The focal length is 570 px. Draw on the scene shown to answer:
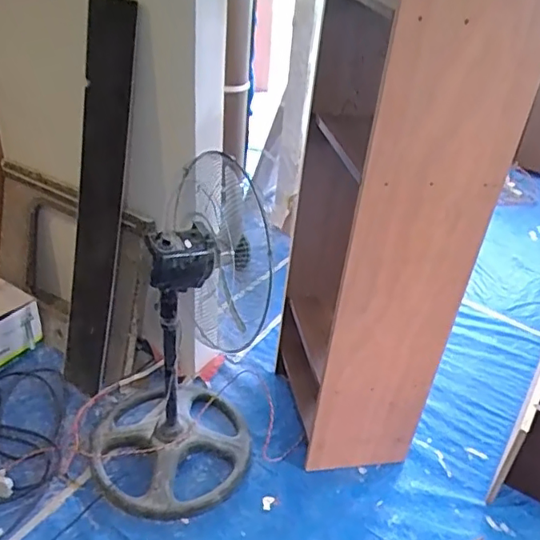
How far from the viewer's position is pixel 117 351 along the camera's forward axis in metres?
1.834

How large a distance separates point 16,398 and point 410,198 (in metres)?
1.427

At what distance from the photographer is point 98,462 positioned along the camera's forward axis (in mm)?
1658

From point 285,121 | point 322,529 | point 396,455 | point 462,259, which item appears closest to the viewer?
point 462,259

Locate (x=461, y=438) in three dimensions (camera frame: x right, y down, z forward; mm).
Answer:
(633, 559, 1871)

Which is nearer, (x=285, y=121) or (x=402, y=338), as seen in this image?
(x=402, y=338)

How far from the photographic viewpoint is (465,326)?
90.98 inches

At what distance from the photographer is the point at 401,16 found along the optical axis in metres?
0.995

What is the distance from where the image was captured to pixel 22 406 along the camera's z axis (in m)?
1.851

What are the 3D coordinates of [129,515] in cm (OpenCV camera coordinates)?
(-38.6, 67.4, 155.2)

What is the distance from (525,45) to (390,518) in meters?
1.255

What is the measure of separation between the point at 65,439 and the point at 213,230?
0.868 metres

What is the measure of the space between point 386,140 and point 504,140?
26.0cm

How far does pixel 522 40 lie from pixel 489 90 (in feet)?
0.328

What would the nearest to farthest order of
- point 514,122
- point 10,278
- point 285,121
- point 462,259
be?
point 514,122, point 462,259, point 10,278, point 285,121

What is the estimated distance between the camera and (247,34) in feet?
7.875

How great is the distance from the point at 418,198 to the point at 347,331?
1.293 ft

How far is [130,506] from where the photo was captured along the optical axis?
1570 millimetres

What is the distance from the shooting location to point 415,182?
119.7 cm

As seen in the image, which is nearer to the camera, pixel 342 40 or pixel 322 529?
pixel 342 40

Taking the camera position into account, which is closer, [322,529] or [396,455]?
[322,529]

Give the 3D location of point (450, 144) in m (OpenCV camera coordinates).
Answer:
(0.365, -0.254, 1.159)

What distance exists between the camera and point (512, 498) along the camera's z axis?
1.663 metres
